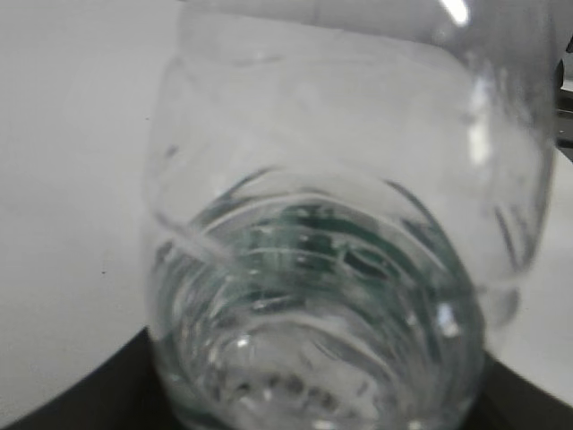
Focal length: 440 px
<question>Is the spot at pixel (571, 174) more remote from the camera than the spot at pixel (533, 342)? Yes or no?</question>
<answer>Yes.</answer>
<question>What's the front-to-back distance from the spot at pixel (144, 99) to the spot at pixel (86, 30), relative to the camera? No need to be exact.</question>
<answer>About 9 cm.</answer>
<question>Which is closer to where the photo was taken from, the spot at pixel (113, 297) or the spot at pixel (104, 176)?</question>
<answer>The spot at pixel (113, 297).</answer>
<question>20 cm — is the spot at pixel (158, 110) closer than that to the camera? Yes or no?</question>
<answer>No.</answer>
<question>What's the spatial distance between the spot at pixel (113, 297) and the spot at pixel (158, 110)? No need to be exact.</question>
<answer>About 15 cm.</answer>
